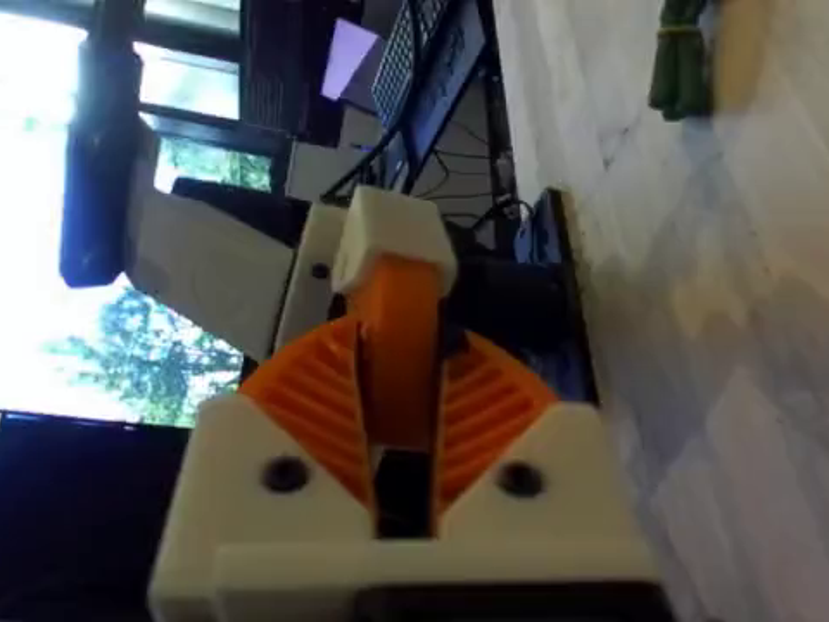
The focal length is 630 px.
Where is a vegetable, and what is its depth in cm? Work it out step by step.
Pixel: (681, 63)
Edge pixels: (655, 61), (710, 61)
Size in pixels = 710 − 655 = 55 px
True size ≈ 3.1 cm
Depth = focal length × true size / size in pixels = 630 × 3.1 / 55 = 35.5 cm
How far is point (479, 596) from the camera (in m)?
0.108
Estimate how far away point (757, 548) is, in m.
0.259
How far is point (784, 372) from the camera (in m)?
0.258
